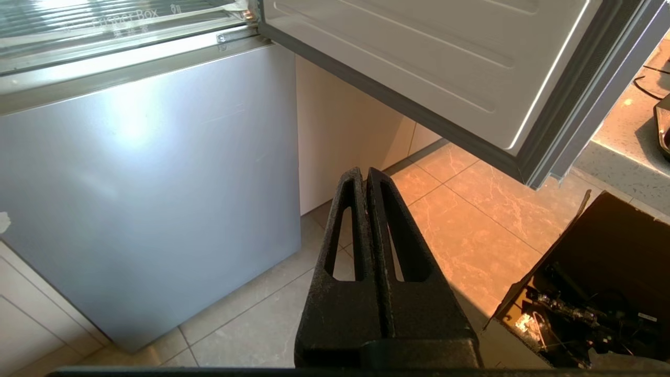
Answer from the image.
Please report the distance between the lens and the cardboard box @ (x=591, y=282).
A. 1.016 metres B. 1.554 metres
A

Please report the distance between the lens and point (x=446, y=155).
A. 0.804 metres B. 1.650 metres
B

Please report the distance between the lens and point (x=128, y=358).
A. 0.471 metres B. 0.964 metres
B

Please report the distance between the lens and point (x=384, y=42).
A. 1.022 metres B. 0.478 metres
B

